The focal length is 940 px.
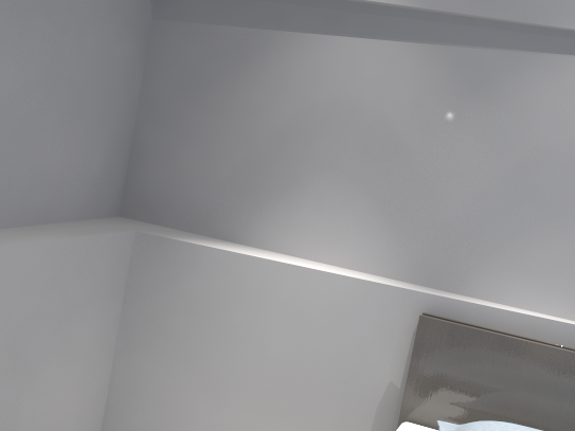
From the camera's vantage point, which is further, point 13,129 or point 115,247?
point 115,247

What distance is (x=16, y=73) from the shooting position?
329 cm

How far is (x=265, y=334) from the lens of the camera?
3.85 meters

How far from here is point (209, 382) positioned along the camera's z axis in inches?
154

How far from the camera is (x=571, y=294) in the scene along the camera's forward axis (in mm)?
3675

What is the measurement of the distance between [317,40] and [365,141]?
0.47m

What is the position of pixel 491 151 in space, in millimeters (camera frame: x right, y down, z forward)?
(811, -253, 3737)

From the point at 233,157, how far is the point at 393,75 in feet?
2.55

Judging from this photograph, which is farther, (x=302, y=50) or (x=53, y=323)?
(x=302, y=50)

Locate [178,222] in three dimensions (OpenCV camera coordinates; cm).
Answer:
(-49, 3, 417)

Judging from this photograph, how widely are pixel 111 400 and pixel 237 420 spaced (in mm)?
554

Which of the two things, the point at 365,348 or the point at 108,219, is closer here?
the point at 365,348

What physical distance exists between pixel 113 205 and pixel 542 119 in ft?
6.16

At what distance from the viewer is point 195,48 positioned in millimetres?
4106

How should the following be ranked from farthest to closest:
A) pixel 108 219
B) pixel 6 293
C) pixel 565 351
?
pixel 108 219 → pixel 565 351 → pixel 6 293

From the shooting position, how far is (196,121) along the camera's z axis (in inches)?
162

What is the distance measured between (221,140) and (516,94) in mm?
1257

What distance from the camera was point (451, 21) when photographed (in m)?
3.76

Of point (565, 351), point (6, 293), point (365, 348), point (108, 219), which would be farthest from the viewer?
point (108, 219)

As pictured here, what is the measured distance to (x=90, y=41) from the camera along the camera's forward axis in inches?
146

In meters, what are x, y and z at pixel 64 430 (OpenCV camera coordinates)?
(-0.89, 0.85, 3.74)

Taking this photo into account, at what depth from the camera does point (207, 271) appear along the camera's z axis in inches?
153

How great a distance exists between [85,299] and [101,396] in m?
0.52
